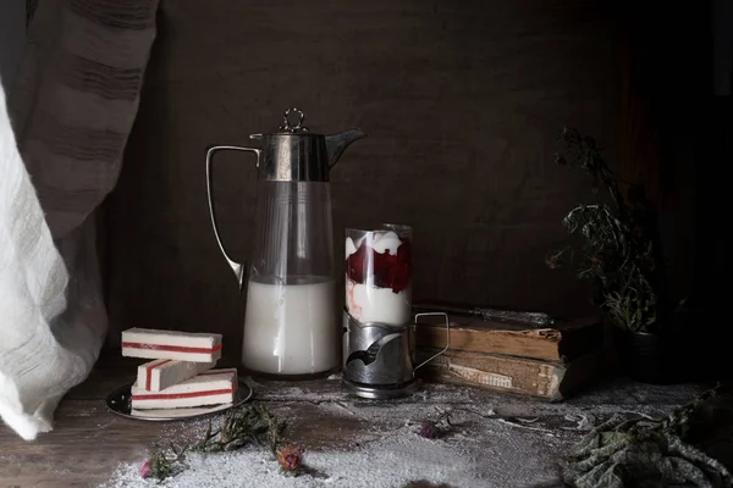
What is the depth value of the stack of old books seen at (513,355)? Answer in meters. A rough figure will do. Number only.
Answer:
1.3
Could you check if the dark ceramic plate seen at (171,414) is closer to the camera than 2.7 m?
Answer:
Yes
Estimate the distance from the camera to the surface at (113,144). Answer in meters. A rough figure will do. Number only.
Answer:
1.4
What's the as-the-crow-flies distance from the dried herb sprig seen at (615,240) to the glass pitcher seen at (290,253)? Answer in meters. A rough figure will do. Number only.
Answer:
0.4
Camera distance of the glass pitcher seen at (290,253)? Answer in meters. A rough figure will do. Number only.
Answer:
1.3
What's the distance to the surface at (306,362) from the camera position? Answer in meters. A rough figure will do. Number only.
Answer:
1.3
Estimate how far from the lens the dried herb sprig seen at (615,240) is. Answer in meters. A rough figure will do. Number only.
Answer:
1.3
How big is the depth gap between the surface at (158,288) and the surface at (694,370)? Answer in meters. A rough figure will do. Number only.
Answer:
0.2
